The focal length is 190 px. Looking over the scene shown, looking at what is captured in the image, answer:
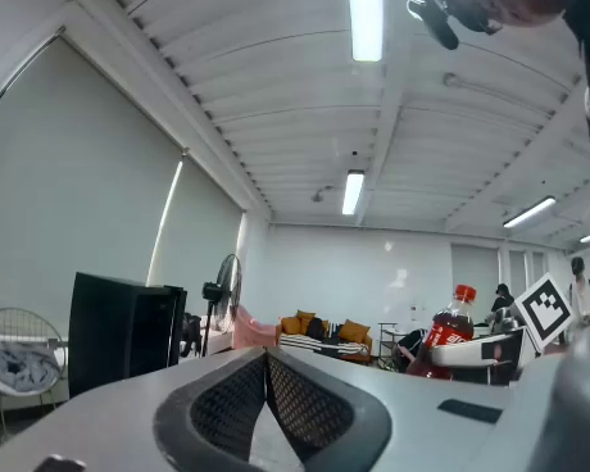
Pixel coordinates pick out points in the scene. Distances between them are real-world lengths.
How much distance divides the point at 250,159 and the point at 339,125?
135.2cm

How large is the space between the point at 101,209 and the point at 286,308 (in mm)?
3534

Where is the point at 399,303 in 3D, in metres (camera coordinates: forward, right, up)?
(3.578, 2.110, -1.296)

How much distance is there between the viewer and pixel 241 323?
2342mm

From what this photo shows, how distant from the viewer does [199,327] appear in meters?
2.043

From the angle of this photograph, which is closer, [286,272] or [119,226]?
[119,226]

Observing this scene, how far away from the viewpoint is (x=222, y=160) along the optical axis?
2.453 m

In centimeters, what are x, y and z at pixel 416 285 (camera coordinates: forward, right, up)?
(365.8, 249.8, -96.1)

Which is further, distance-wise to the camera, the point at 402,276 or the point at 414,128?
the point at 402,276

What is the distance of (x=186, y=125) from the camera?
5.886 feet

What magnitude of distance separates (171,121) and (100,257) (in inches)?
59.24

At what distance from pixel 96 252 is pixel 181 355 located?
1412 millimetres

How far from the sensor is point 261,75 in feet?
4.906

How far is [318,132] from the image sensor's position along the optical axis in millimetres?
2174

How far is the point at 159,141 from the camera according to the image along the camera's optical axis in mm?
1634

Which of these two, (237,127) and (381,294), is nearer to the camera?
(237,127)

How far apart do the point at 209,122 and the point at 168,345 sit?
2348 millimetres

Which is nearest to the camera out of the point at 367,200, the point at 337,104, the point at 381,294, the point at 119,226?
the point at 119,226

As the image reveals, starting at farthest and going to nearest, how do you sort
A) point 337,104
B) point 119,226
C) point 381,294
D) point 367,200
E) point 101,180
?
point 381,294 > point 367,200 > point 337,104 > point 119,226 > point 101,180

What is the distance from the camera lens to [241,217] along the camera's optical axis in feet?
11.812

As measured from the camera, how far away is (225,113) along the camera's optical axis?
1.931m

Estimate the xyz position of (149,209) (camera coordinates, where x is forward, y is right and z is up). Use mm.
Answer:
(1579, -1420, 286)

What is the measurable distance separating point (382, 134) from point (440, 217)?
2856mm
